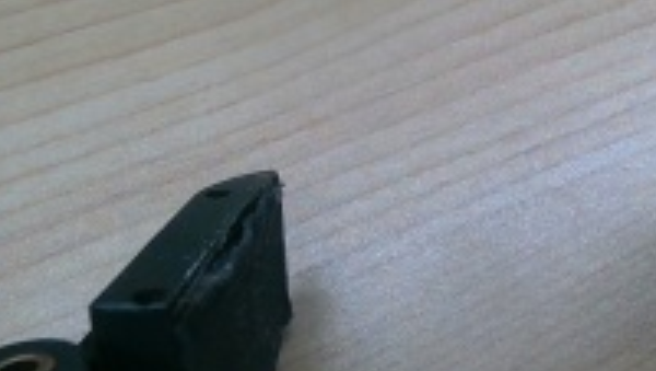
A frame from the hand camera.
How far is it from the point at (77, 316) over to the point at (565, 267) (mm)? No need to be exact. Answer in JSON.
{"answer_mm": 74}

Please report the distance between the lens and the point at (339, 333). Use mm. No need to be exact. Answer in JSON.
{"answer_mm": 107}

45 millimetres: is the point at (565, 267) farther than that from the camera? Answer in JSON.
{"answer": true}

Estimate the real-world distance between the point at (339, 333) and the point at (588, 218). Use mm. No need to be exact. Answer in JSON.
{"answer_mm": 43}

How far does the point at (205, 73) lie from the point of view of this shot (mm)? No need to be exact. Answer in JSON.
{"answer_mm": 134}

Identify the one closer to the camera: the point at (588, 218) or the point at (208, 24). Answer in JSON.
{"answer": "point at (588, 218)"}

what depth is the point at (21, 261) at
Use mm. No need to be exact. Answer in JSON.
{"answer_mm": 120}

